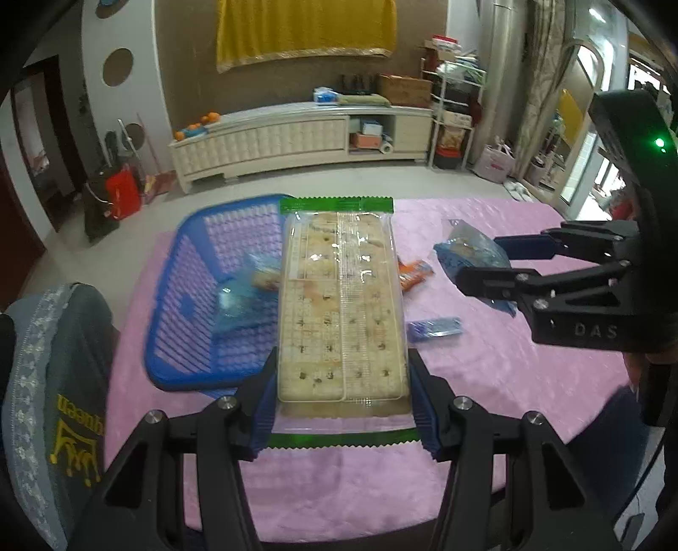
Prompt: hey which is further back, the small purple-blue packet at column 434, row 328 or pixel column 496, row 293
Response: small purple-blue packet at column 434, row 328

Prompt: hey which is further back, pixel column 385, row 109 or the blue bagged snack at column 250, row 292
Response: pixel column 385, row 109

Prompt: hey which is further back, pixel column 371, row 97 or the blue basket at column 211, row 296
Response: pixel column 371, row 97

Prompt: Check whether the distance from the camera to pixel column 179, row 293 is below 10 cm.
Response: No

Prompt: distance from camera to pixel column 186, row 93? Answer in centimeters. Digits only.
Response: 116.1

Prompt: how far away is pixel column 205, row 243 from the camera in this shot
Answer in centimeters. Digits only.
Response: 33.3

